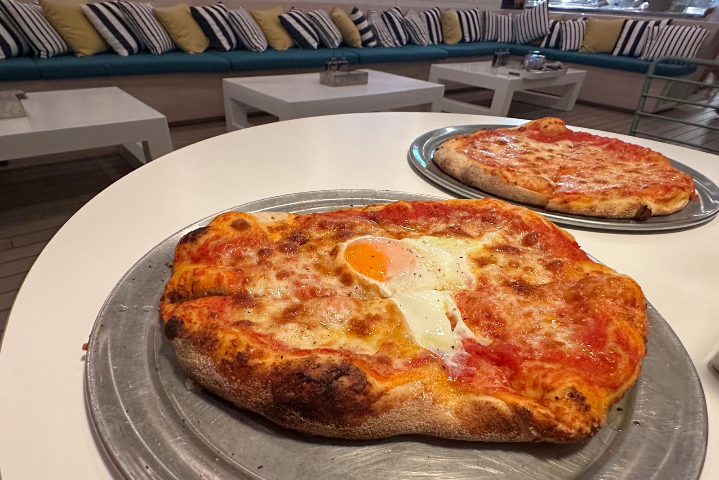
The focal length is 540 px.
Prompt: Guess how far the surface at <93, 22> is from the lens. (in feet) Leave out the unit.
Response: 9.7

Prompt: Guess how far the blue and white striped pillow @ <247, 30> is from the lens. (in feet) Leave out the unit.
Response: 11.5

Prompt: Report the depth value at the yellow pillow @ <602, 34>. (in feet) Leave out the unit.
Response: 14.5

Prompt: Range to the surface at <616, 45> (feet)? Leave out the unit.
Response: 14.4

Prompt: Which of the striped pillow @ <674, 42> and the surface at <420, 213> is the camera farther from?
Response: striped pillow @ <674, 42>

